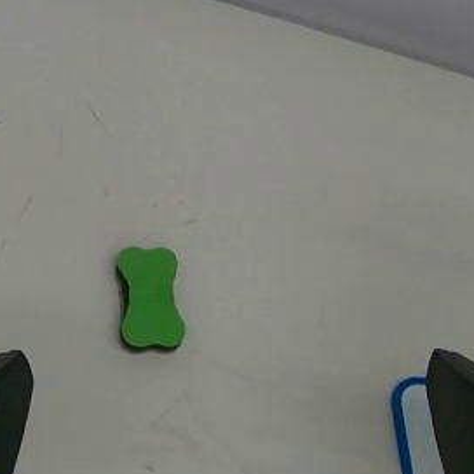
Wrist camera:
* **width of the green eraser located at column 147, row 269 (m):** 0.032
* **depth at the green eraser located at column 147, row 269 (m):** 0.453
